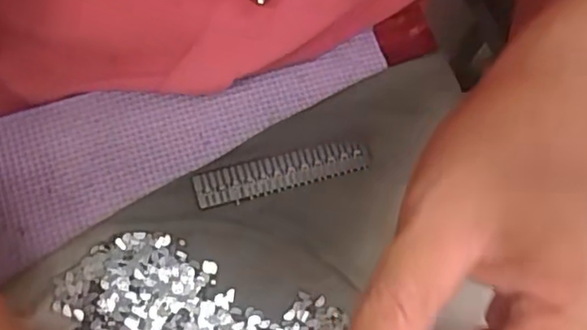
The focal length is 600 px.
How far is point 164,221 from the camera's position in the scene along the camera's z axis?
32.1 centimetres

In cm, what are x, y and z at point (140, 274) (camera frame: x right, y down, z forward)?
(-8.0, 5.7, 31.0)

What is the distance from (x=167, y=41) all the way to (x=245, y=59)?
0.04 m

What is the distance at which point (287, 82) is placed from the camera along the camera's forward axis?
35.7 centimetres

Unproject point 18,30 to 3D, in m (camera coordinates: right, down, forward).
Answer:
(-0.161, -0.079, 0.349)

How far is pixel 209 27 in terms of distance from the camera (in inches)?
12.03

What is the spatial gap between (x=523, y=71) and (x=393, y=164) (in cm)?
18.2

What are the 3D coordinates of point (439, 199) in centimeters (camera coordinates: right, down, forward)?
(3.8, 0.9, 15.8)

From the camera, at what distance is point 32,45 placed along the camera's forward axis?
0.35 meters

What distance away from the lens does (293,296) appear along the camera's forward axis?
1.054 feet

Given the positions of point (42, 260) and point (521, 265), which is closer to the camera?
point (521, 265)

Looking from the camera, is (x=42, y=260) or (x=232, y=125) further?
(x=232, y=125)

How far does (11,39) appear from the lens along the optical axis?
0.36 meters

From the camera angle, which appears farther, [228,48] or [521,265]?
[228,48]

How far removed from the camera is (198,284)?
31.5 cm

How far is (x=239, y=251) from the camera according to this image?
324mm

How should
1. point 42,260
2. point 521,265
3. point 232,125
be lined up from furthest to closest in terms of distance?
1. point 232,125
2. point 42,260
3. point 521,265

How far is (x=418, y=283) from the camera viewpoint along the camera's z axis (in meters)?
0.15

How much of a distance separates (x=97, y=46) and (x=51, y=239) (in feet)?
0.36

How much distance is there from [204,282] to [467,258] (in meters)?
0.19

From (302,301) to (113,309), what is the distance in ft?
0.32

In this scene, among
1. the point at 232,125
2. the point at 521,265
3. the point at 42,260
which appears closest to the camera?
the point at 521,265

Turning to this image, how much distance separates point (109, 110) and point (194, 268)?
0.10m
